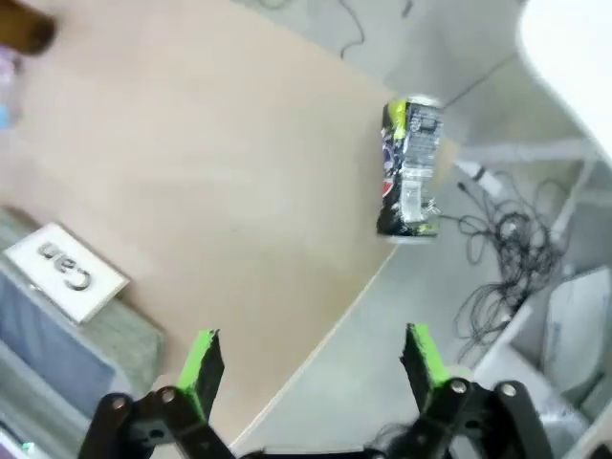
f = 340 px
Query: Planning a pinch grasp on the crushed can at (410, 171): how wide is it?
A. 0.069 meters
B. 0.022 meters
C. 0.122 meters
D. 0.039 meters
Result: D
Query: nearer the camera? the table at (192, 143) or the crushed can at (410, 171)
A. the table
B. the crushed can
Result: B
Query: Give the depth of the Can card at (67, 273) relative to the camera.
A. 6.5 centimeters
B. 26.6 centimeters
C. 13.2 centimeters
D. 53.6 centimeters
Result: B
